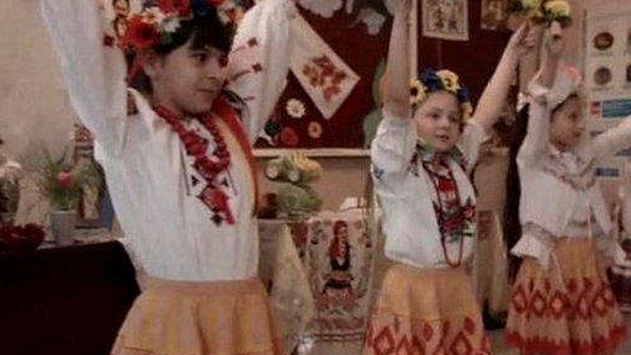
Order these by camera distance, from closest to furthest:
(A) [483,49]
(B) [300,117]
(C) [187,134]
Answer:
(C) [187,134]
(B) [300,117]
(A) [483,49]

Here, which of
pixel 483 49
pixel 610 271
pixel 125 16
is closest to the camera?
pixel 125 16

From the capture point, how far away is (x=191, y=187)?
1.39 meters

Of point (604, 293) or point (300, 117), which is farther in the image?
point (300, 117)

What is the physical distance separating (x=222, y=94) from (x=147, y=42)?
197 mm

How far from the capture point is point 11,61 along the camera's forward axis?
2.22 metres

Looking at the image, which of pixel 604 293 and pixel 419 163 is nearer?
pixel 419 163

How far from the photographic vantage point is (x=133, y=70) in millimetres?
1509

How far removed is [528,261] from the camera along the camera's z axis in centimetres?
255

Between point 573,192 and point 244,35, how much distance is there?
4.58 feet

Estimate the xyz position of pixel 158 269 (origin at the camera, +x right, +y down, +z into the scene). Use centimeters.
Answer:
(-28, 16, 142)

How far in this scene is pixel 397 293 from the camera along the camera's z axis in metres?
2.01

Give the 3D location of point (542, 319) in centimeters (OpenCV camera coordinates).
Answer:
(71, 45, 249)

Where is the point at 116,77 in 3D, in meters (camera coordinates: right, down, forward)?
(-0.34, -0.17, 1.36)

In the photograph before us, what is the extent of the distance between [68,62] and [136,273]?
3.87 ft

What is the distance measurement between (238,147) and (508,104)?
362cm

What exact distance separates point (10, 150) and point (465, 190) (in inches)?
49.7

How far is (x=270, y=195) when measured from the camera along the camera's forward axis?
10.2 ft

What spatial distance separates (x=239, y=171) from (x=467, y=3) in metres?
3.50

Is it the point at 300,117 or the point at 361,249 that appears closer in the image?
the point at 361,249

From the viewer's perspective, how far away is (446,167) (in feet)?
6.78

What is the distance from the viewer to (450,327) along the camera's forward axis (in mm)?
2006

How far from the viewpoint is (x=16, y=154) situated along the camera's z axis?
2241mm
